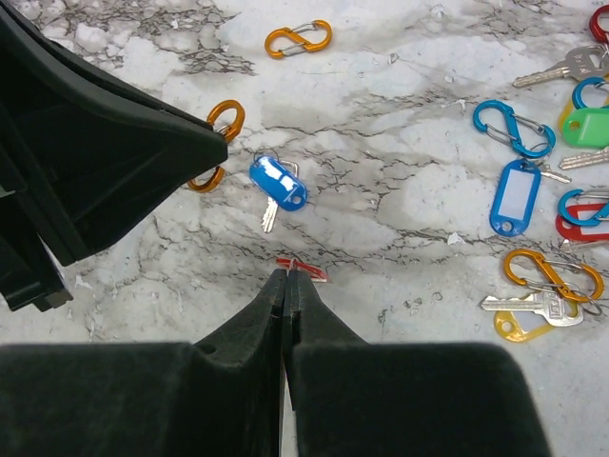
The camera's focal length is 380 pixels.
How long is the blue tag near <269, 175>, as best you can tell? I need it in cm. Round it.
5 centimetres
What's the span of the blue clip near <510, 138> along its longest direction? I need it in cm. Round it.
5 centimetres
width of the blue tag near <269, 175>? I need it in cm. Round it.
2 centimetres
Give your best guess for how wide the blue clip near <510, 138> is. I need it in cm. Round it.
2 centimetres
